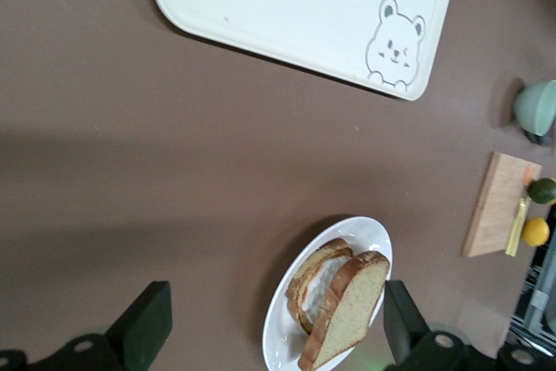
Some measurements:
> What distance is the plate at (284, 337) from the camera at in metres? Digits only.
0.439
> In the gripper's frame of reference, is the plate at (284, 337) up or down from the jaws' axis, and how much in metres? Digits only. Use signs: + is down.
+0.189
